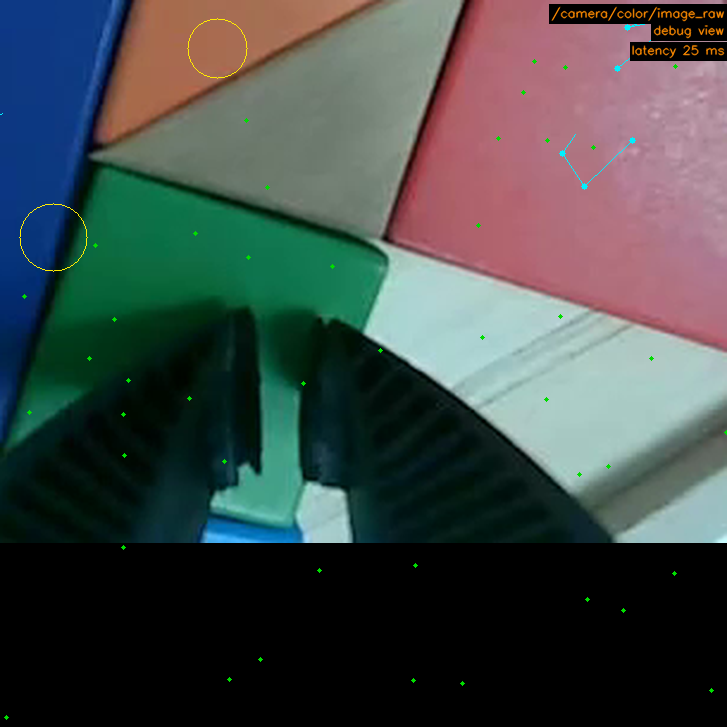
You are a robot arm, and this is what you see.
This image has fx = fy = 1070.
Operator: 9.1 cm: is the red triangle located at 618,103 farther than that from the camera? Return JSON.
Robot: {"result": true}
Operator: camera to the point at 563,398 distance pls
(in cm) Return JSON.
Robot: {"result_cm": 14.6}
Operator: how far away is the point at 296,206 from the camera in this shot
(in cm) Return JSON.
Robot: {"result_cm": 12.2}
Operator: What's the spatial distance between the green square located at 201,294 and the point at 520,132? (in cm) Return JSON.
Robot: {"result_cm": 4.2}
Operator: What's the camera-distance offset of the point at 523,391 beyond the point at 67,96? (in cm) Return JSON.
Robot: {"result_cm": 3.2}
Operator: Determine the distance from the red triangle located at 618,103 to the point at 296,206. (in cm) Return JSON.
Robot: {"result_cm": 4.1}
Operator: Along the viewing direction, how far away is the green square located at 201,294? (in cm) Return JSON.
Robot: {"result_cm": 12.0}
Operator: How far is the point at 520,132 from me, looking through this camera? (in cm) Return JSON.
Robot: {"result_cm": 12.7}
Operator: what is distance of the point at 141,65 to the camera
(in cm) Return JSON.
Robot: {"result_cm": 11.3}
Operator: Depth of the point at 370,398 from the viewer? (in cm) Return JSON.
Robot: {"result_cm": 11.2}
